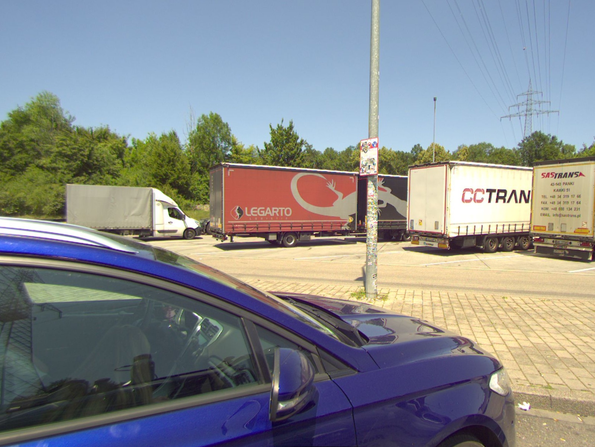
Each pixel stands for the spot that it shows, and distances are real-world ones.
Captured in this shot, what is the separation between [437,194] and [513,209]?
4889mm

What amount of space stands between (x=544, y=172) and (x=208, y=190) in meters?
16.0

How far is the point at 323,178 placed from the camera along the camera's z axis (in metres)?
19.9

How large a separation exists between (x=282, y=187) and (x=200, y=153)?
81.9 ft

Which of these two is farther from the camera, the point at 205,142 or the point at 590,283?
the point at 205,142

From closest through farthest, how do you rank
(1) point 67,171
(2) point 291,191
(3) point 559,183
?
(3) point 559,183 < (2) point 291,191 < (1) point 67,171

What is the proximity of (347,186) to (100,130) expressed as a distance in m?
37.5

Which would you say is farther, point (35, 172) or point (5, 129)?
point (5, 129)

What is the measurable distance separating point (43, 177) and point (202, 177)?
574 inches

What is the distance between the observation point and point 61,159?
37.8 meters

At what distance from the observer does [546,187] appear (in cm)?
1496

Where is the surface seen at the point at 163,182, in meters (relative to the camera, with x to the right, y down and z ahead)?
(-13.26, -3.90, 37.54)

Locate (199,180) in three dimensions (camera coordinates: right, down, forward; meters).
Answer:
(-11.32, -4.79, 43.61)

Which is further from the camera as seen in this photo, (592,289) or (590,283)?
(590,283)

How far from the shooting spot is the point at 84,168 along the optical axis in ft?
128

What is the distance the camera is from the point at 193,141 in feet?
138

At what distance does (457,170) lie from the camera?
613 inches

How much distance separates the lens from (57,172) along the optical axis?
120 ft

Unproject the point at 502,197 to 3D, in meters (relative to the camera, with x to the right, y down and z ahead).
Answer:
(9.89, -1.18, 16.98)

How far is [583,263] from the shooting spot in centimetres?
1276

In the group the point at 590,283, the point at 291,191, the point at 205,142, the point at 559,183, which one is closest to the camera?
the point at 590,283

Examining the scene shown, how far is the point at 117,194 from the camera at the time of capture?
22.1 m

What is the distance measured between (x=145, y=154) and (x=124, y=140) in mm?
7140
